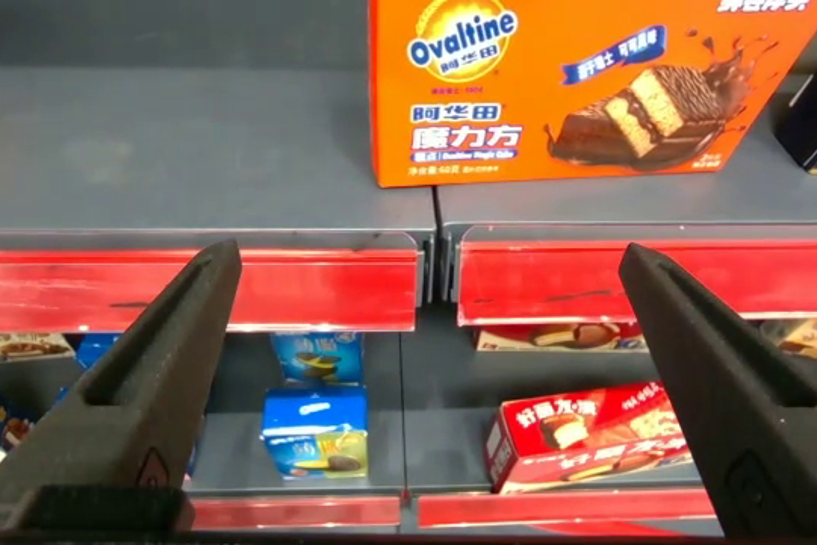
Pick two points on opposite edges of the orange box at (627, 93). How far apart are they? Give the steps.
Real size ≈ 17.5 cm
Edges: (371, 93), (770, 93)
Size in the image = 770 - 371 = 399 px
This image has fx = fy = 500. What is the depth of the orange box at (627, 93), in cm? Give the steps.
Depth = focal length * real size / size in the image = 500 * 17.5 / 399 = 21.9 cm
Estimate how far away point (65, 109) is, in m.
0.277
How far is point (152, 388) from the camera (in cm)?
7.8
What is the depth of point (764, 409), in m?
0.076
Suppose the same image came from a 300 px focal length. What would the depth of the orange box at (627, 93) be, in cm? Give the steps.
Depth = focal length * real size / size in the image = 300 * 17.5 / 399 = 13.2 cm
